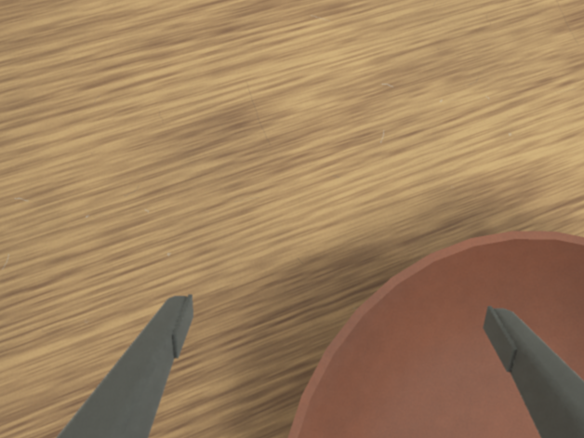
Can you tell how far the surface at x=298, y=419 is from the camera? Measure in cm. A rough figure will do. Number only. 16
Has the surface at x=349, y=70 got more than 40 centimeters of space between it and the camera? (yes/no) No.
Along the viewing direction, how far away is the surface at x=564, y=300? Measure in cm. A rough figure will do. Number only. 20
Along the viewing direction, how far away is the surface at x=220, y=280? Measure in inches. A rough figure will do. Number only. 8
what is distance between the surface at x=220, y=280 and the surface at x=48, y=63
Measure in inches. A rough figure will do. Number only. 5
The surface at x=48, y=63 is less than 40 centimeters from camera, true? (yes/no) Yes.
